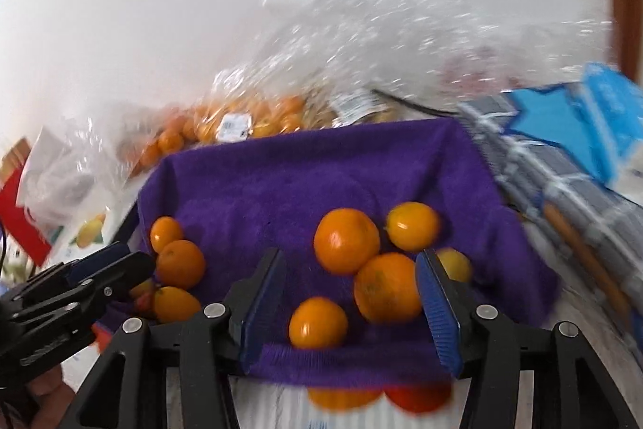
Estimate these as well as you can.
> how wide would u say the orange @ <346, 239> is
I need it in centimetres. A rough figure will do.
roughly 4 centimetres
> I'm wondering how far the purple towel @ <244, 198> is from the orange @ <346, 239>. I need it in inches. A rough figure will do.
roughly 6 inches
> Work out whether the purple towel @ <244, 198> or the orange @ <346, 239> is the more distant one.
the purple towel
